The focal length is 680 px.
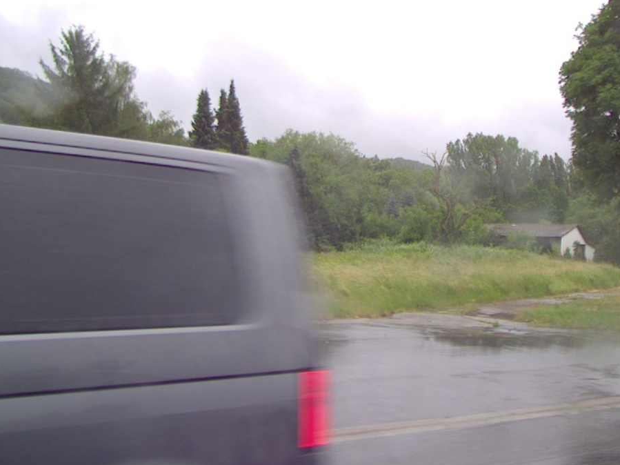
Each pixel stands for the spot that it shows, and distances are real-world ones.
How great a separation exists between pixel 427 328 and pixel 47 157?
5483 centimetres

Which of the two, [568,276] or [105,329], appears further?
[568,276]

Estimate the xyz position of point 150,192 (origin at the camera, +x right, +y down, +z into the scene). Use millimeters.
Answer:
(-13887, -3262, 59235)

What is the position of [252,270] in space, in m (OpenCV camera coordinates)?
(-0.25, 0.16, 3.02)

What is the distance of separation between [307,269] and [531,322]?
14034 millimetres

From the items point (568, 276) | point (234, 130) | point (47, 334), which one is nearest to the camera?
point (47, 334)

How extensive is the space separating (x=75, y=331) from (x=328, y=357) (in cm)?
93

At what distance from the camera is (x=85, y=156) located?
56317 millimetres

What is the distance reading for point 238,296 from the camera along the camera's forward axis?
2.70m

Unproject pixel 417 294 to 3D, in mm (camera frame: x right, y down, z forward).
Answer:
(463, 257, 2902)

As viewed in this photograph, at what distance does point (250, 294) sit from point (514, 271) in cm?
2854

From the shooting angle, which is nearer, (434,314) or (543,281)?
(434,314)

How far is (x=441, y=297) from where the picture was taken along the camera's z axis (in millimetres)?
2987

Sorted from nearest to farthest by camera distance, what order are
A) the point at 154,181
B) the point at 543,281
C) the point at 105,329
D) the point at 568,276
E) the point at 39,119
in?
1. the point at 105,329
2. the point at 543,281
3. the point at 568,276
4. the point at 39,119
5. the point at 154,181

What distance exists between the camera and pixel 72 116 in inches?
2190

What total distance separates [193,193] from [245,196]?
17.9 ft

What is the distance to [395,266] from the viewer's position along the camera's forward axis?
2882 mm

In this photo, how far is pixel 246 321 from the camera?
2.50 meters

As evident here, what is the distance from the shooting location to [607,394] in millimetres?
8364

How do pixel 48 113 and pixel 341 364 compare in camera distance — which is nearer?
pixel 341 364

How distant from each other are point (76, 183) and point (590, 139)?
4435 cm

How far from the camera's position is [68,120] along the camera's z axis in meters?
55.3

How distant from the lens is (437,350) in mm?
2855
